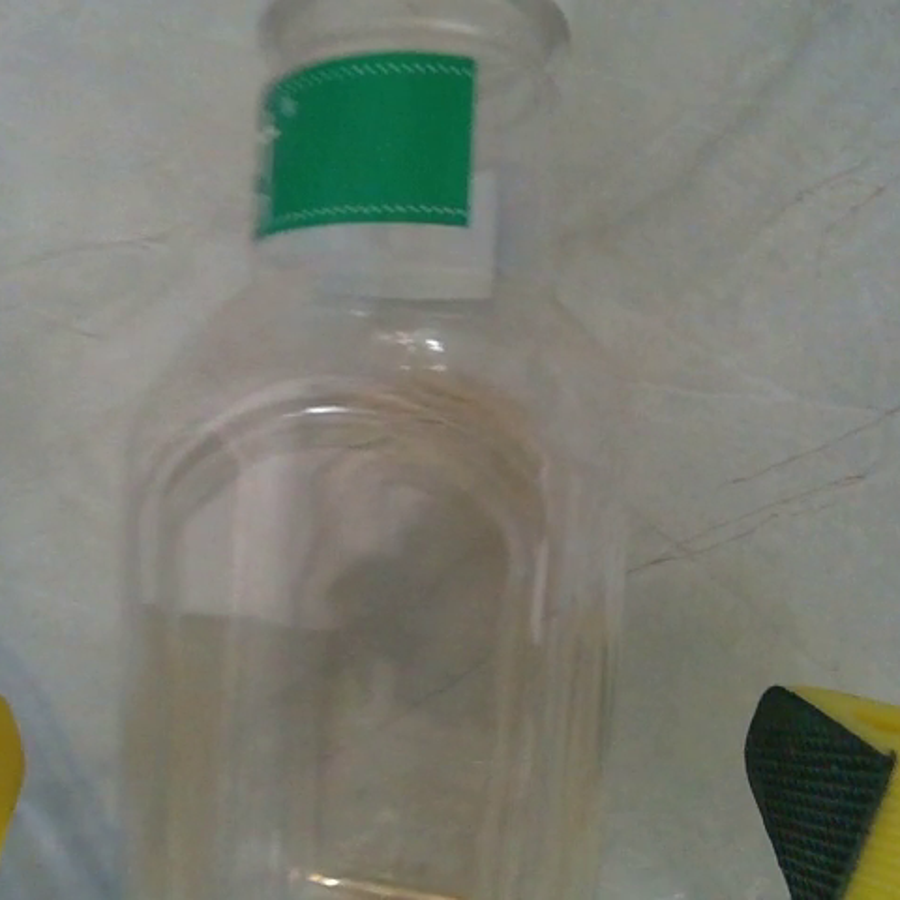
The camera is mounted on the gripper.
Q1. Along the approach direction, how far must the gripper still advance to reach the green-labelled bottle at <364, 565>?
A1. 1.6 in

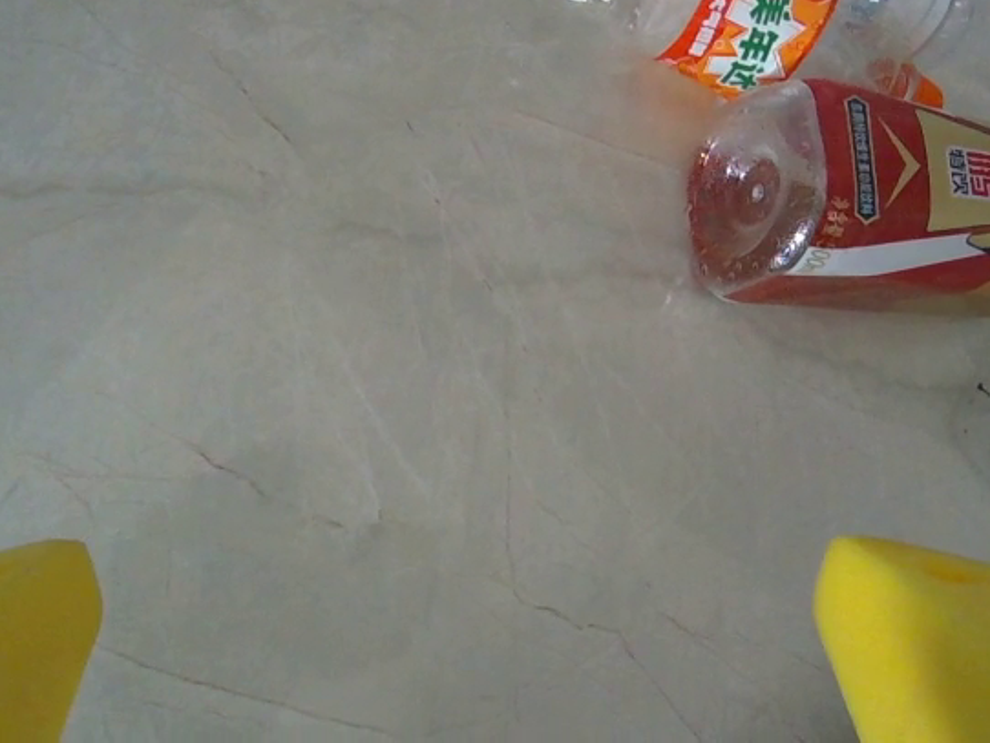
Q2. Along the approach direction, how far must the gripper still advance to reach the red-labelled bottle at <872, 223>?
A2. 4.8 in

